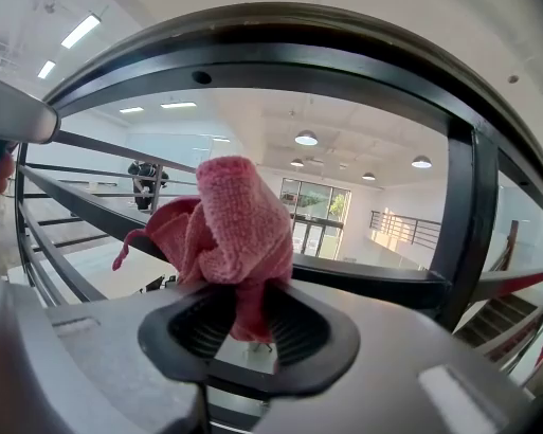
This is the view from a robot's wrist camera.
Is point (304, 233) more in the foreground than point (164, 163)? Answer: nope
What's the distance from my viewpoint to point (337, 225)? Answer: 24.7 feet or so.
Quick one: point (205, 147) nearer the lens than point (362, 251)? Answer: yep
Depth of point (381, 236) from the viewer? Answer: 19.4 feet, roughly.
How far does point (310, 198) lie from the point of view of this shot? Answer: About 24.3 feet from the camera.
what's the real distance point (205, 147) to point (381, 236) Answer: Around 23.8 feet.
